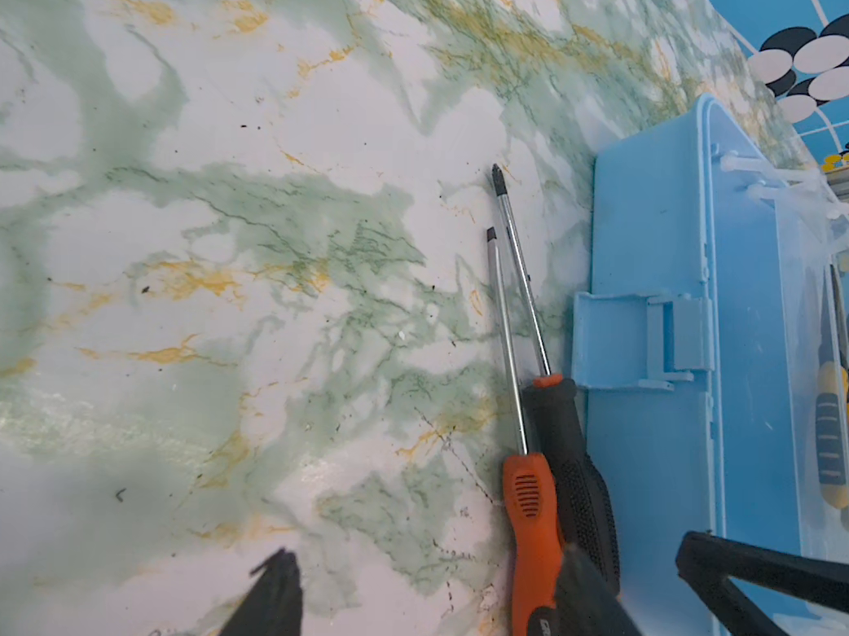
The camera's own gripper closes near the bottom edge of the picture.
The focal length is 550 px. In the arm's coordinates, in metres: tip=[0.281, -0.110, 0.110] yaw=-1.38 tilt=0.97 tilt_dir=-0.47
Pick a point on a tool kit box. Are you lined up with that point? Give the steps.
Tool kit box: pixel (710, 332)
Spot straight below the gripper: (202, 510)
Offset right in the image ≈ 0.195 m
Offset up in the image ≈ 0.058 m
Image right, in the arm's axes = (cos(yaw), sin(yaw)) = (cos(-1.38), sin(-1.38)) = (0.190, -0.982)
Image up, in the arm's axes = (-sin(yaw), cos(yaw)) = (0.982, 0.190)
Move = offset right * image right + offset up * image up = 0.195 * (0.190, -0.982) + 0.058 * (0.982, 0.190) = (0.094, -0.180) m
Target = tip + move = (0.281, -0.110) + (0.094, -0.180) = (0.375, -0.290) m
Length of the move = sqrt(0.094^2 + (-0.180)^2) = 0.203 m
Lined up (within 0.02 m)? 0.203 >= 0.02, so no
